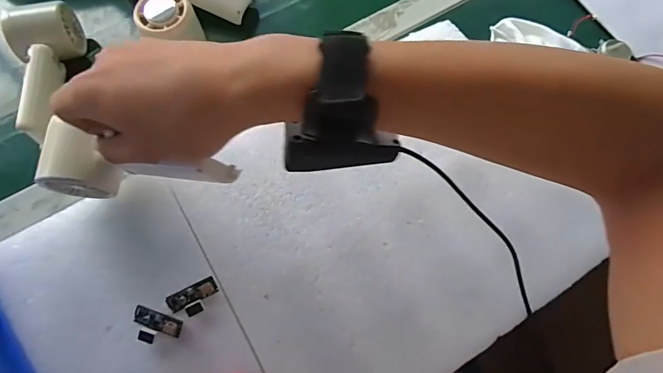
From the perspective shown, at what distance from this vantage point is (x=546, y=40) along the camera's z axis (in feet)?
1.384

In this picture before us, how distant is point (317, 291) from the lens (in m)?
0.327

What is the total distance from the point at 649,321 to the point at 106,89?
0.279m

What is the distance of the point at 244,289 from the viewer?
328 millimetres

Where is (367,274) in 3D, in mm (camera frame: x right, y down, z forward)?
(30, 72, 332)

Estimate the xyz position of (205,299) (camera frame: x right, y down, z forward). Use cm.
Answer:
(-9.8, 8.9, 32.2)

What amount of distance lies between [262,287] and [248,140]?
5.17 inches

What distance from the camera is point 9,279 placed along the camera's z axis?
0.335 meters

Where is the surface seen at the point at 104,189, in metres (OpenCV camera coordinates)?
(-0.177, 0.003, 0.324)

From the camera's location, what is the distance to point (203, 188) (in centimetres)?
35.8

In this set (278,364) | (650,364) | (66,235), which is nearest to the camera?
(650,364)

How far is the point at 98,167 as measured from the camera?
0.312 m

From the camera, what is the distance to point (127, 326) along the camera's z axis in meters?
0.320

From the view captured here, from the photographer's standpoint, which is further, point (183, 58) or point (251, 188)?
point (251, 188)

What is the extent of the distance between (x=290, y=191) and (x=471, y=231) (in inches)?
6.22

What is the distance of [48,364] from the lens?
0.314 m

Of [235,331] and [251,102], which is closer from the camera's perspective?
[251,102]

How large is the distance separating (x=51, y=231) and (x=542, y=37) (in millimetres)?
504

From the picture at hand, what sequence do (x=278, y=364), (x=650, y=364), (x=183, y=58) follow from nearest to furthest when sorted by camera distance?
(x=650, y=364), (x=183, y=58), (x=278, y=364)

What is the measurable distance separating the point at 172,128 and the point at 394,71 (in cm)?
12.0

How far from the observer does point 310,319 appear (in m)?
0.320

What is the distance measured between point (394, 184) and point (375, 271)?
7.8 cm
